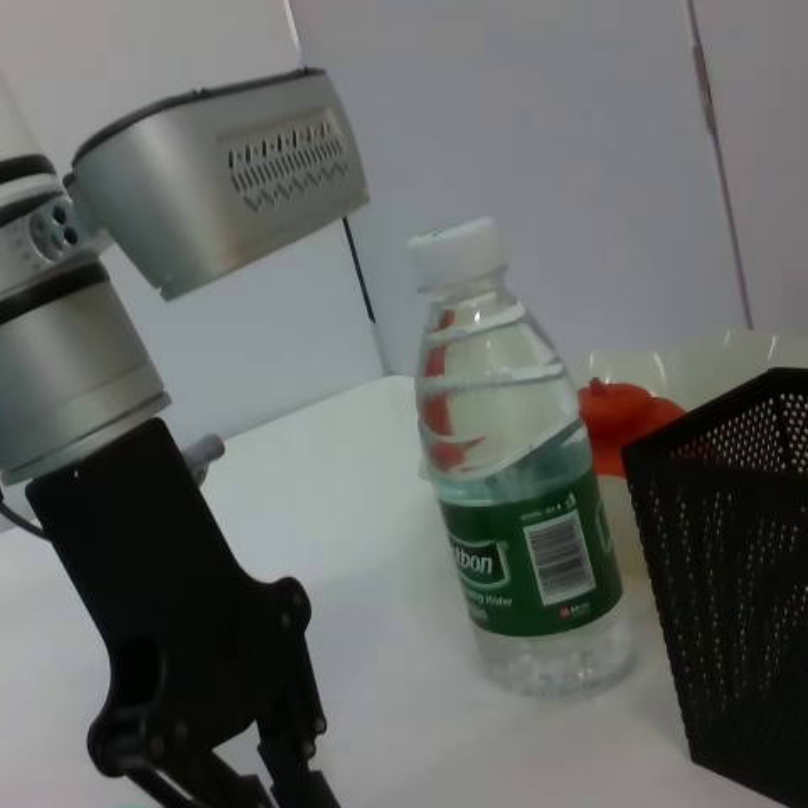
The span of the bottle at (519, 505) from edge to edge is 60 millimeters.
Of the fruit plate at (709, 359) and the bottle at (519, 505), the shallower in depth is the bottle.
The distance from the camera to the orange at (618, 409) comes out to 483 millimeters.
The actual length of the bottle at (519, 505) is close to 178 millimeters.
